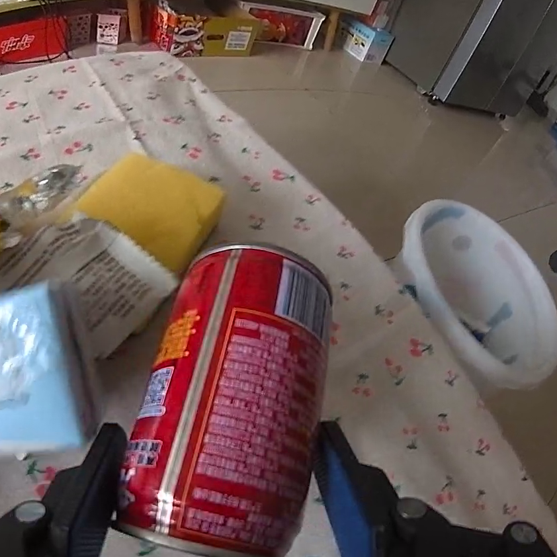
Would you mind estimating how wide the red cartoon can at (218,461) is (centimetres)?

4.5

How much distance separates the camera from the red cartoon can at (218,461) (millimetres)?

84

